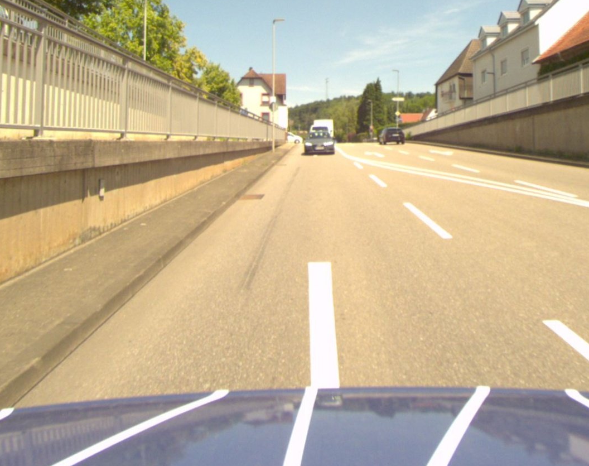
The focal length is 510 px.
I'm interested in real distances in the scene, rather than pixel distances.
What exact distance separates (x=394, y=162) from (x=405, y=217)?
13.7 meters

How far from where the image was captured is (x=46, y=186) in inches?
208

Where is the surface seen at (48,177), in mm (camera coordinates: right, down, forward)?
(-2503, -589, 5249)

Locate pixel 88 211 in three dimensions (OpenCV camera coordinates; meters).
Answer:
(-2.57, -0.30, 6.53)

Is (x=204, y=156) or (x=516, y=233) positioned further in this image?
(x=204, y=156)

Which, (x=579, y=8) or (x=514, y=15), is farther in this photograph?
(x=514, y=15)

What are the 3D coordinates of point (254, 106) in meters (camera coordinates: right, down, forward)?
(-5.73, -18.29, 71.71)

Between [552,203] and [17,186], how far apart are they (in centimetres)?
936

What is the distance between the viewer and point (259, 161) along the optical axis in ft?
74.2

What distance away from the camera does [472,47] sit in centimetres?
5302

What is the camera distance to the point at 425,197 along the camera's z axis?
37.5 ft

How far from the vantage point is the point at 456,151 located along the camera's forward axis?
2884 centimetres

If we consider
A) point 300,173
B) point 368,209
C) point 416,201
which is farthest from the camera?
point 300,173

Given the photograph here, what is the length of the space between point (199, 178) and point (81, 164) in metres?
6.51

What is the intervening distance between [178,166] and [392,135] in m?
31.7

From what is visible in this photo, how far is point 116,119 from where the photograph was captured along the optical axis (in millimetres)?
7443

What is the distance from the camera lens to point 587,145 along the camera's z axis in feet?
57.8

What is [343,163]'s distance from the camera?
2276 centimetres

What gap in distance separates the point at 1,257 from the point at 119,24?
93.5ft

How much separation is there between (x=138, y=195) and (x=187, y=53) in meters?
34.4

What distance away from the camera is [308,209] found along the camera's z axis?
1044cm

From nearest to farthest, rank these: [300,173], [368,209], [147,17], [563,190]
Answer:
[368,209]
[563,190]
[300,173]
[147,17]

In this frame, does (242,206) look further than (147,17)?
No
